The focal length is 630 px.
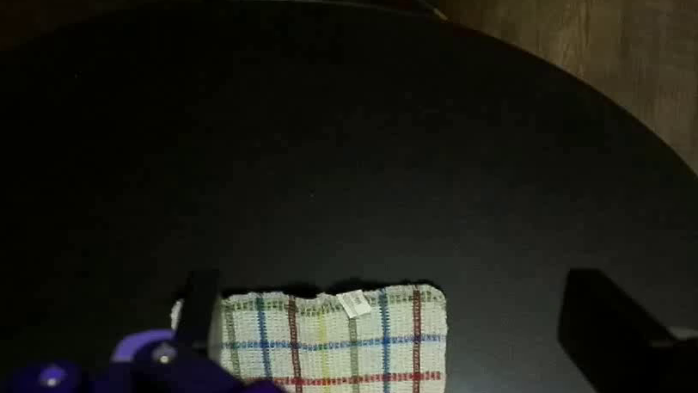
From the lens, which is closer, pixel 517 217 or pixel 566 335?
pixel 566 335

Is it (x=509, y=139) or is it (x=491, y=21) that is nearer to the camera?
(x=509, y=139)

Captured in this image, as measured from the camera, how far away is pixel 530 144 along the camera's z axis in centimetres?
53.4

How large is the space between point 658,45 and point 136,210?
117.0 cm

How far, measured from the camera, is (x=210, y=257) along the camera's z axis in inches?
21.61

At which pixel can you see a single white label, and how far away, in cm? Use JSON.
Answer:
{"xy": [353, 303], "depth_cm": 57.2}

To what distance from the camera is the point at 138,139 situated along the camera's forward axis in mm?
506

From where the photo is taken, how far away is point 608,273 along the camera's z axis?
0.584 meters

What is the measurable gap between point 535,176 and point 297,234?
0.204m

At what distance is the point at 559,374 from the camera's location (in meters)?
0.623

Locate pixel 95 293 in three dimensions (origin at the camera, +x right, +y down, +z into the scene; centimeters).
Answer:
(-23.2, 8.9, 55.3)

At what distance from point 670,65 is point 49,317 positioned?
4.160ft

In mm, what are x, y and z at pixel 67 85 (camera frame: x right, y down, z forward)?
(-224, -89, 487)

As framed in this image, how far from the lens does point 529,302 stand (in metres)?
0.590

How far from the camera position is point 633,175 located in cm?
55.0

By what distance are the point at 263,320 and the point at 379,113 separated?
0.215m

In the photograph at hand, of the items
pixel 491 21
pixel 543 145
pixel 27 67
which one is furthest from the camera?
pixel 491 21

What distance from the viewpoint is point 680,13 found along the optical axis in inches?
51.84
